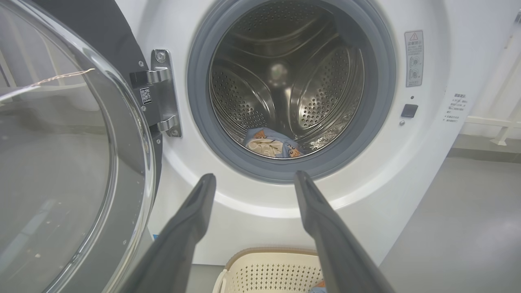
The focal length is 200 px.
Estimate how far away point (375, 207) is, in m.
0.414
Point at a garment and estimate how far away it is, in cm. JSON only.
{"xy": [268, 143], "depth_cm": 53.1}
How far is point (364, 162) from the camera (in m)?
0.384
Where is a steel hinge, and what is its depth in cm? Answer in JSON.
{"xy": [156, 98], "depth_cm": 28.9}
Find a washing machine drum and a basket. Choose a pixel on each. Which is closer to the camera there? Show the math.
Washing machine drum: at (294, 68), depth ≈ 62.3 cm
Basket: at (270, 270), depth ≈ 47.4 cm
Compare the depths: 47.4 < 62.3
Closer: basket
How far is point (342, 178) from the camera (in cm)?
40.2
